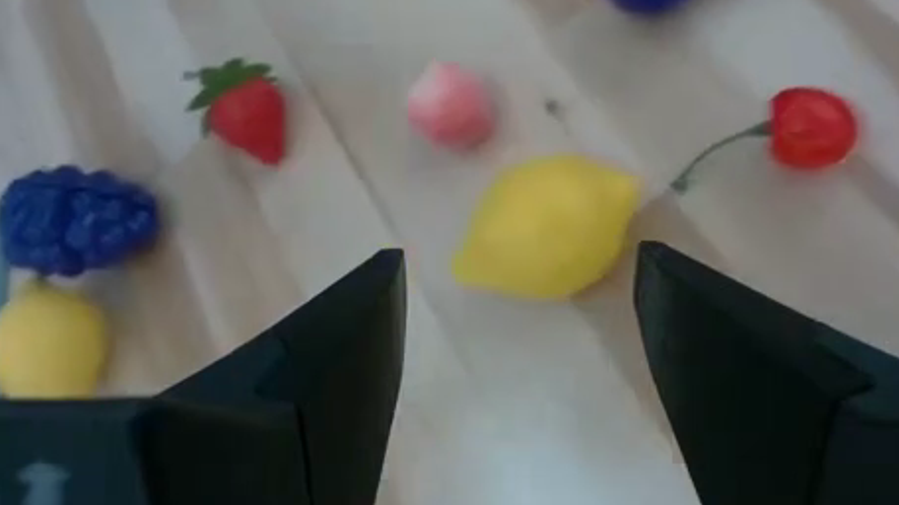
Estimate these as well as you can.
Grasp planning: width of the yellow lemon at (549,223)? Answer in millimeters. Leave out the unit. 45
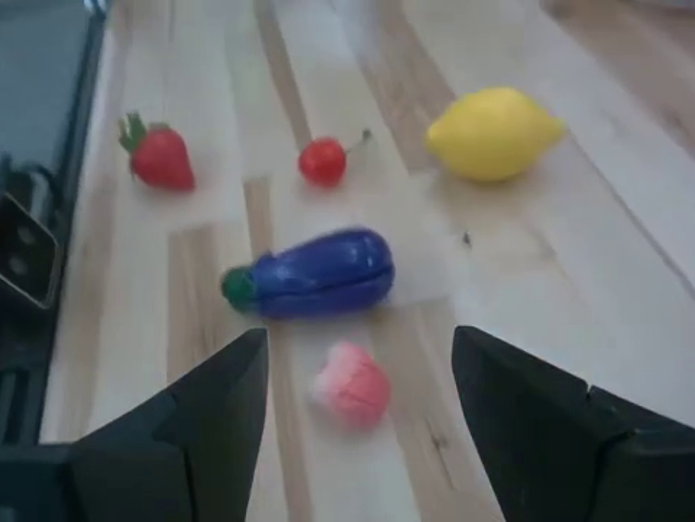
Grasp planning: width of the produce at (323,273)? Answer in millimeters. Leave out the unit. 29
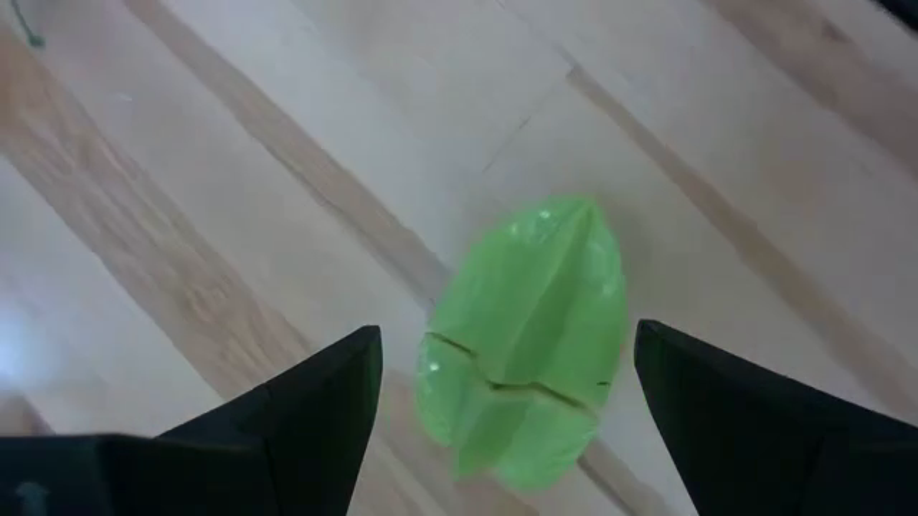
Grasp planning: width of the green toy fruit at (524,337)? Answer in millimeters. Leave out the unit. 48
